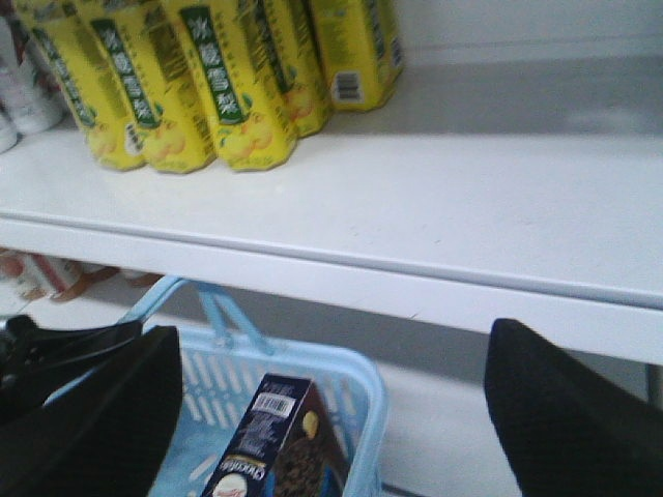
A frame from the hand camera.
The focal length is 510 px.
nearer the camera? point (575,406) or point (239,71)
point (575,406)
Check whether point (135,46) lies at a greater depth than point (383,80). True or false?
false
Looking at this photo, what's the depth of point (409,420) in millimetres? Number only.
553
